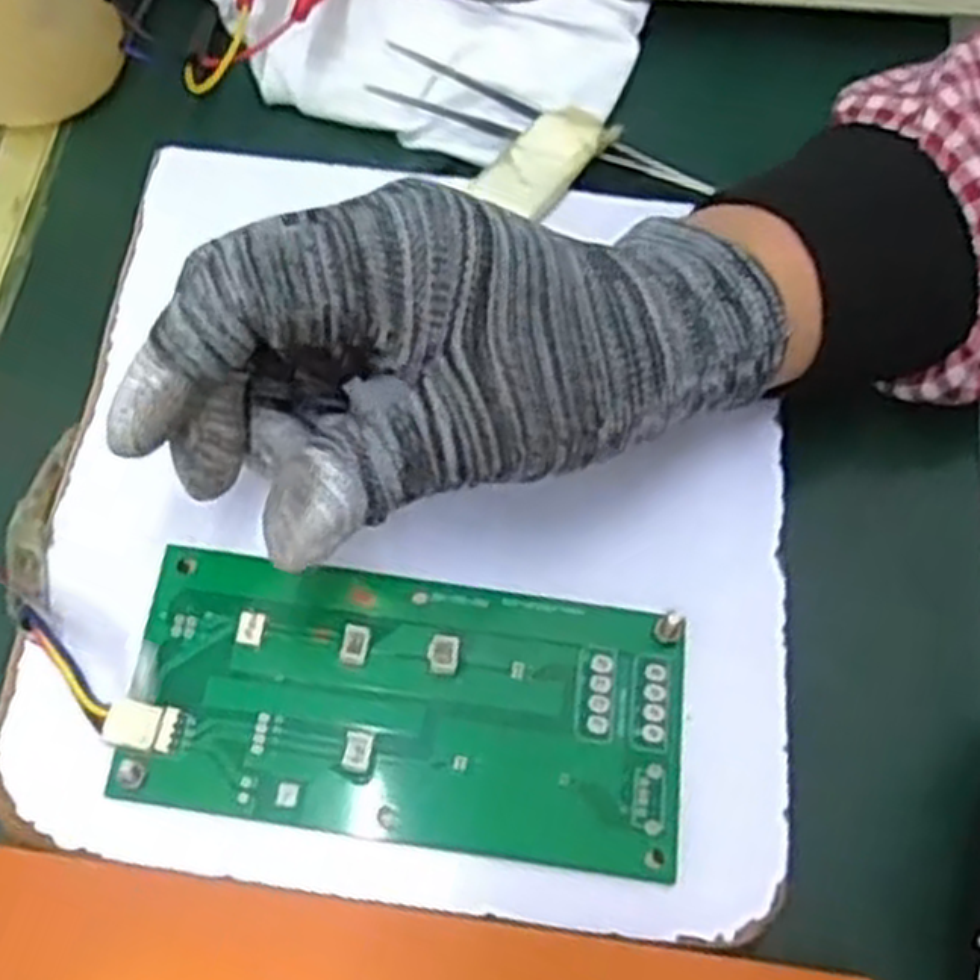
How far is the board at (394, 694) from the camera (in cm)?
29.1
